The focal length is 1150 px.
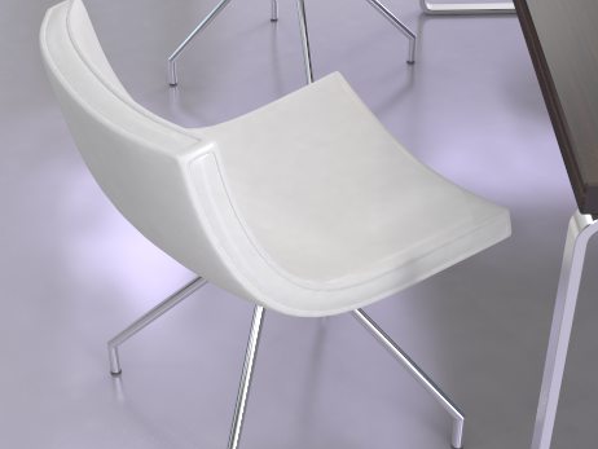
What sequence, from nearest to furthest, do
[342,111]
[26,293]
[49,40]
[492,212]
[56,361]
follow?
[49,40] < [492,212] < [342,111] < [56,361] < [26,293]

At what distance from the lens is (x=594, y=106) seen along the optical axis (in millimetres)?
1530

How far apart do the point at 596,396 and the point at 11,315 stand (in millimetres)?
1170

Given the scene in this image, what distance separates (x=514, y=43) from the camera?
10.9 ft

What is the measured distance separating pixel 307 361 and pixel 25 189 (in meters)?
0.90

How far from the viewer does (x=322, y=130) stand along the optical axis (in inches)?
80.9

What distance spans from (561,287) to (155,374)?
970 millimetres

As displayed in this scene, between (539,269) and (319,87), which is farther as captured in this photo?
(539,269)

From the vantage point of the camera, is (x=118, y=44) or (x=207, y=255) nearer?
(x=207, y=255)

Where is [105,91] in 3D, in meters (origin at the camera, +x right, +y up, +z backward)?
(-0.26, 0.18, -1.54)

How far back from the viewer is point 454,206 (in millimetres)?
1838

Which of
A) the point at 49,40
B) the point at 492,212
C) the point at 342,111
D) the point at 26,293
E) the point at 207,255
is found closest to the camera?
the point at 207,255

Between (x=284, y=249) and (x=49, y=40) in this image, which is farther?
(x=284, y=249)

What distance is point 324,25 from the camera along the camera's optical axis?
11.2 feet

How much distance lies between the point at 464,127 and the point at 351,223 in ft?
3.84

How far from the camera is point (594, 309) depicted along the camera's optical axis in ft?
7.89

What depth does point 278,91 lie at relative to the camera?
3118 millimetres

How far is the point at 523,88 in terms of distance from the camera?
311 cm

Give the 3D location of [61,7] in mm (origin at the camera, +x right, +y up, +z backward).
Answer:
(-369, 339, -1755)

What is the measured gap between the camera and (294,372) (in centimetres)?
225

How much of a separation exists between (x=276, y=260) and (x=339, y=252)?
0.11 meters

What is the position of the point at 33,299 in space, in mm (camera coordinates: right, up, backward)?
(-569, -161, -2417)

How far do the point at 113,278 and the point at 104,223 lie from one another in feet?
0.69
